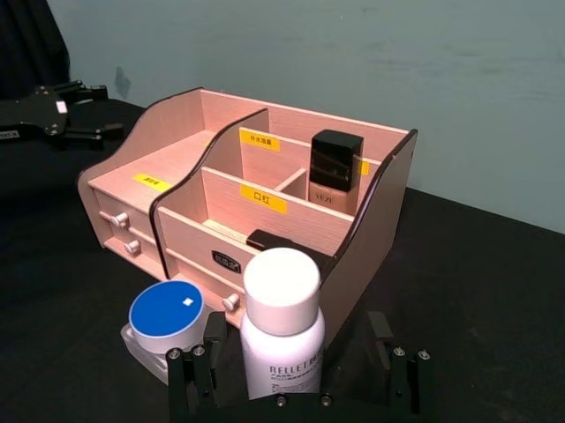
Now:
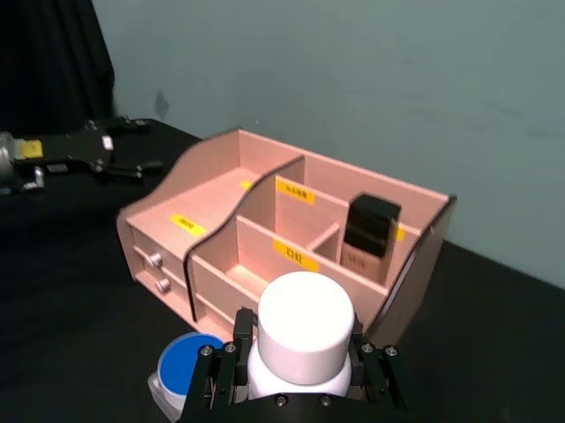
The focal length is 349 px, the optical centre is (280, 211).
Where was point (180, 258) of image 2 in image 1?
[146, 212]
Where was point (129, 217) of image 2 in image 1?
[90, 179]
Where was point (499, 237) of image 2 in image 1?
[463, 180]
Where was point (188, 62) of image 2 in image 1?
[145, 33]
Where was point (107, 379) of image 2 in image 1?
[80, 339]
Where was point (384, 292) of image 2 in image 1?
[351, 219]
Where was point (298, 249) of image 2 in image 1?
[265, 191]
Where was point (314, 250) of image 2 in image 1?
[282, 191]
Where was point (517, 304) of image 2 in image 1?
[483, 238]
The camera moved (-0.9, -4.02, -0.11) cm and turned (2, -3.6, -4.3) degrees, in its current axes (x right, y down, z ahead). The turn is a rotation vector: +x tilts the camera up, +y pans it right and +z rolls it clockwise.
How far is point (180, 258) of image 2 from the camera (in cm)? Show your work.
In image 1: (146, 212)
Lens distortion: small
Corrected for the turn = (146, 212) rotated by (-2, 3.6, 4.3) degrees = (170, 215)
Parallax in y = 215 - 258 = -43 px
Pixels from centre = 215 - 211 = 4 px
Depth = (focal length * move down - pixels from centre * move ahead) / parallax = (349 * (-4.02) - 4 * (-0.11)) / (-43) = (-1402.98 - (-0.44)) / (-43) = -1402.54 / (-43) = 32.6 cm
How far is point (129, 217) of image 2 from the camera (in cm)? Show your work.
In image 1: (90, 179)
Lens distortion: small
Corrected for the turn = (90, 179) rotated by (-2, 3.6, 4.3) degrees = (120, 179)
Parallax in y = 179 - 217 = -38 px
Pixels from centre = 179 - 211 = -32 px
Depth = (focal length * move down - pixels from centre * move ahead) / parallax = (349 * (-4.02) - (-32) * (-0.11)) / (-38) = (-1402.98 - 3.52) / (-38) = -1406.5 / (-38) = 37.0 cm
